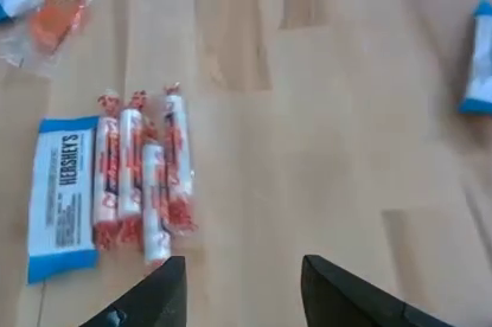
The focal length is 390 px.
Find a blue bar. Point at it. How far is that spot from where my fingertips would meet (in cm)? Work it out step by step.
Where the fingertips would meet: pixel (254, 277), depth ≈ 10.9 cm
Blue bar: pixel (63, 194), depth ≈ 19.2 cm
Ahead = object depth - fingertip depth = 19.2 - 10.9 = 8.3 cm
Right of the fingertips ≈ -8.7 cm
Down from the fingertips ≈ -2.7 cm
Distance = sqrt(ahead^2 + right^2 + down^2) = sqrt(8.3^2 + (-8.7)^2 + (-2.7)^2) = 12.3 cm
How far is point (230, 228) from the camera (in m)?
0.190
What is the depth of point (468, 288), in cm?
17.3
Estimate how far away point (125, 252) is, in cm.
18.6
